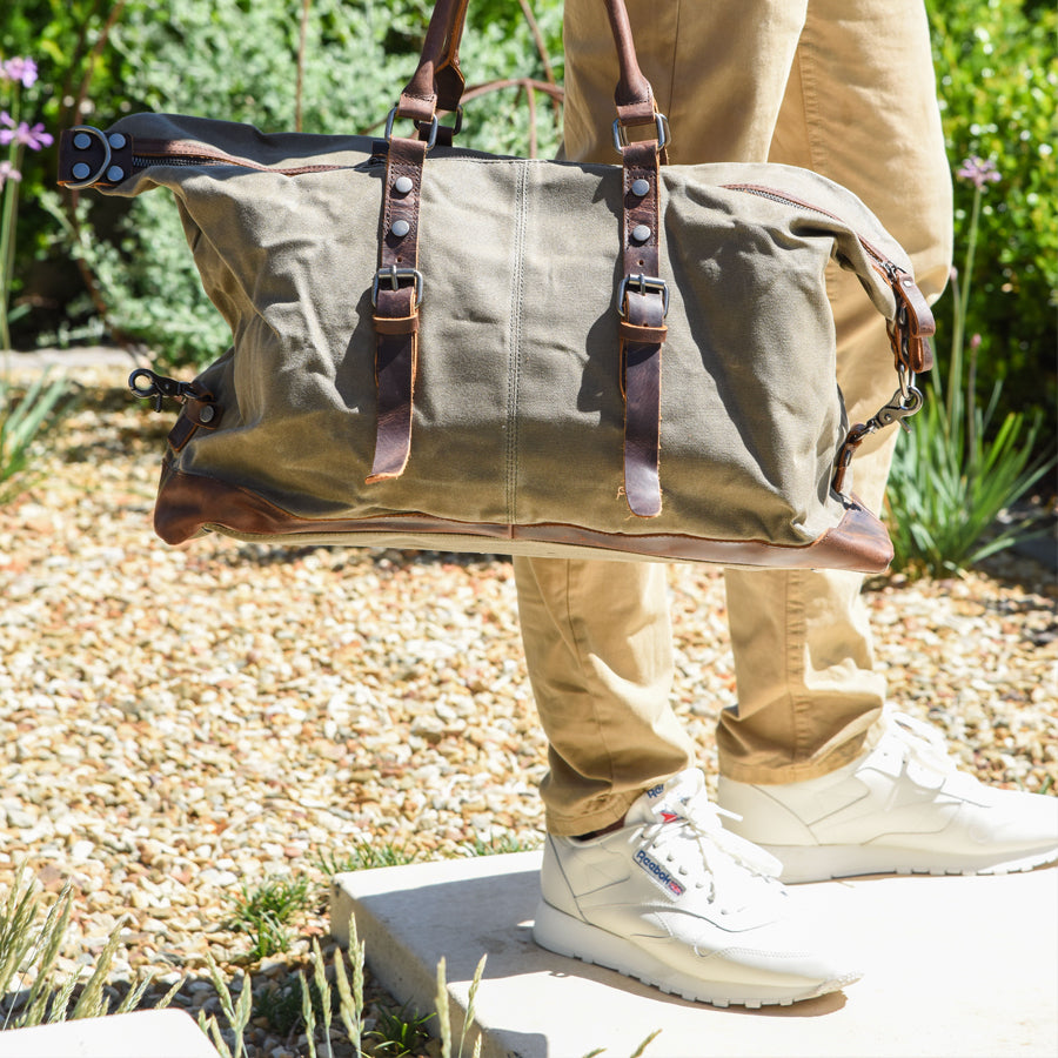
Tell me which of the shoelace seen at (715,836) and the olive green canvas body seen at (510,349) is more distant from the lens.
Answer:
The shoelace.
Tell me how far into the scene the brown leather trim seen at (272,521) sits, measured from the camera. No need to be exact. Write numbers in words.
Answer:
One hundred twenty-nine centimetres.
Compare the real-world size of the white sneaker seen at (681,906) and the olive green canvas body seen at (510,349). Which is larger?
Answer:
The olive green canvas body.
What's the end-to-end length of the brown leather trim seen at (272,521)? No need to be exact. Write numbers in words.
Answer:
Fifty-one centimetres.
need distance the brown leather trim seen at (272,521) to the white sneaker seen at (681,906)
No need to be exact. Write numbers in words.
Answer:
Forty-five centimetres.
